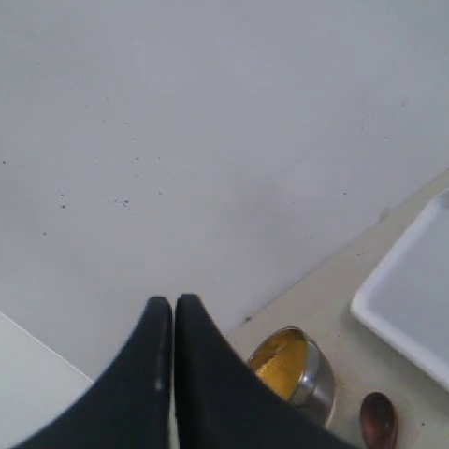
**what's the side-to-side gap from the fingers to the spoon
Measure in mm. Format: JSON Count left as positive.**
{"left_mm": -187}

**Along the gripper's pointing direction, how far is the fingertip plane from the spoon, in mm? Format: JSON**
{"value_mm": 218}

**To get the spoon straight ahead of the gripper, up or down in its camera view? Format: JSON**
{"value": "down"}

